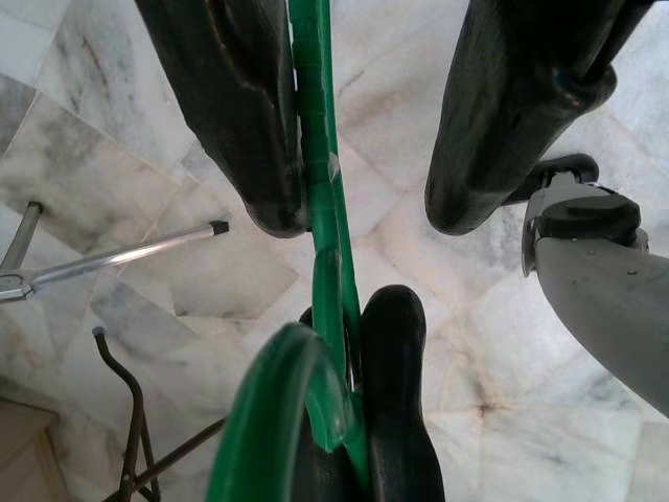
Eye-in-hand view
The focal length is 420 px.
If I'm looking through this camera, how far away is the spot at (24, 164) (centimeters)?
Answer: About 89.4 centimeters.
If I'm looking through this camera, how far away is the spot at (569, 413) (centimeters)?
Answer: Roughly 85.7 centimeters.
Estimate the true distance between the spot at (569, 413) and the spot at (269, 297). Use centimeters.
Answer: Around 67.5 centimeters, point to point.
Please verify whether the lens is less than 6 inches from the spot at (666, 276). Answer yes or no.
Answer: no
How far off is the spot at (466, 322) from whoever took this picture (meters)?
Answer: Depth: 0.817 meters.
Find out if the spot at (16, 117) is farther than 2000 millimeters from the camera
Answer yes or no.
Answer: no
